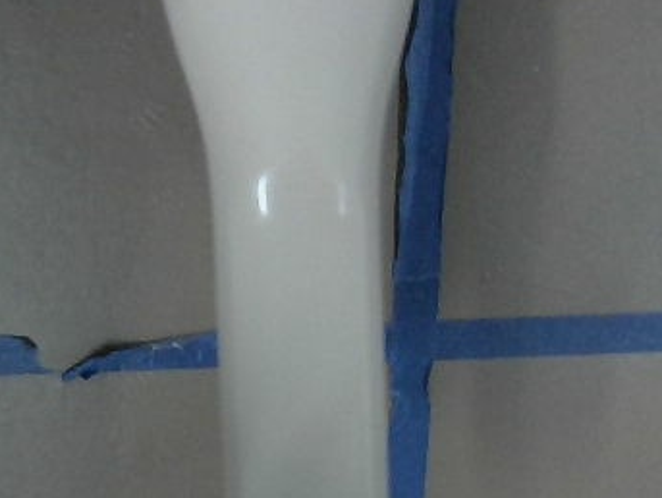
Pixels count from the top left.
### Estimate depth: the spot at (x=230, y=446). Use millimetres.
116 mm, roughly.

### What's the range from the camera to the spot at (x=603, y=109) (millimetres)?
It's roughly 189 mm from the lens.

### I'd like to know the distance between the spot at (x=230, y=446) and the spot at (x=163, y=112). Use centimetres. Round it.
About 8 cm.

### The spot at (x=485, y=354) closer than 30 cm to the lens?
Yes.

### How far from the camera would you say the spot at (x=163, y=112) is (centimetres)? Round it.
I'd estimate 18 cm.

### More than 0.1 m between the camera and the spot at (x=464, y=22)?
Yes.

